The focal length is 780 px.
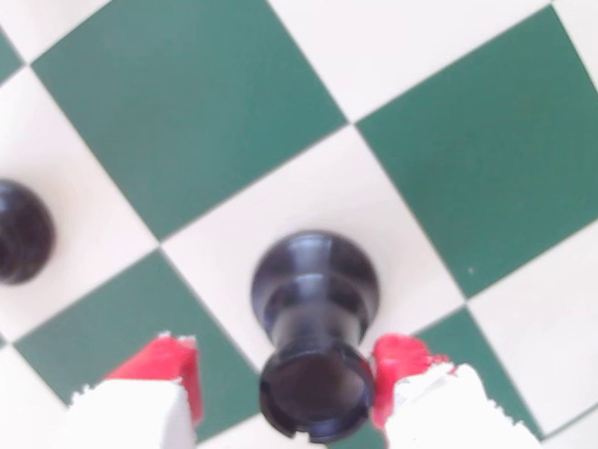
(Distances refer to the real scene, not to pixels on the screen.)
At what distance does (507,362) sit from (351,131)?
51 millimetres

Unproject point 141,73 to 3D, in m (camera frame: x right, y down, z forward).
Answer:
(-0.024, -0.023, 0.113)

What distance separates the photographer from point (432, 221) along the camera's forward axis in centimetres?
12.1

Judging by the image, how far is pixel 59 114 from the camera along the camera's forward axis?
0.12 meters

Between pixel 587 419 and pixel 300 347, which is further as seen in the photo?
pixel 587 419

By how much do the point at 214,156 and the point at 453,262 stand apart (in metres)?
0.04

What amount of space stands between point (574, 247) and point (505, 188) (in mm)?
17

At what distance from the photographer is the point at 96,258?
124mm

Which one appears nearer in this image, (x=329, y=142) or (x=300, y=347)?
(x=300, y=347)

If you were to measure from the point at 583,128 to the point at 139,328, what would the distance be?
0.08 metres

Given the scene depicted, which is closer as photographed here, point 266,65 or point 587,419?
point 266,65

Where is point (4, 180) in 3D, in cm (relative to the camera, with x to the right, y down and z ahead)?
(-4.8, -0.7, 11.9)

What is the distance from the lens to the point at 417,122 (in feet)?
0.38

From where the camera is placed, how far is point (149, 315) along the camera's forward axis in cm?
12.8

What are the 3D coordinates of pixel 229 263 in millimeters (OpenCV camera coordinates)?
(-11, 6, 124)

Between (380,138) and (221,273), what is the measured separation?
3.4 cm

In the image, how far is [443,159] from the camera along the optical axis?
117 millimetres

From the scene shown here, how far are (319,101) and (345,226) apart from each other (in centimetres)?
2.1

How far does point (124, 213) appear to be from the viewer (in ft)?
0.40

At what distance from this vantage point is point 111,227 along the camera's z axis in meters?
0.12

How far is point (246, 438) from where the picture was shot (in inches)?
5.43
